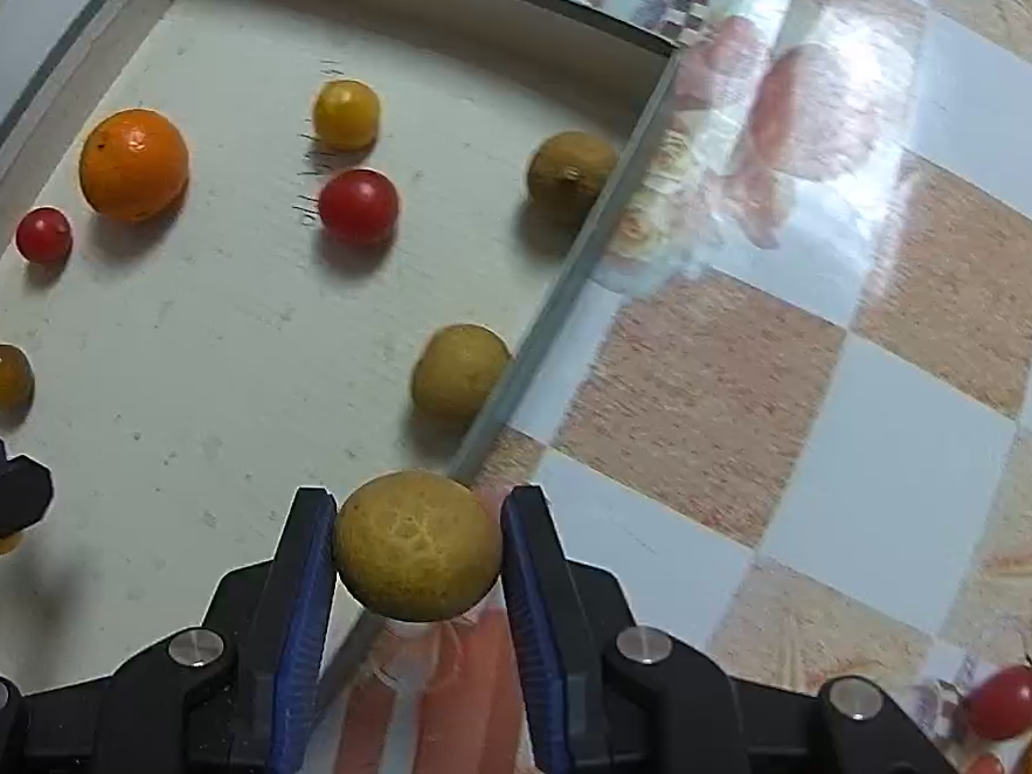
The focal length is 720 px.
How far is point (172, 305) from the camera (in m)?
0.225
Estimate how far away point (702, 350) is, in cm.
18.5
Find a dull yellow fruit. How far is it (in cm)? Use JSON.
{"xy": [416, 547], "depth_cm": 10.5}
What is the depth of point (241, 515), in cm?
20.2
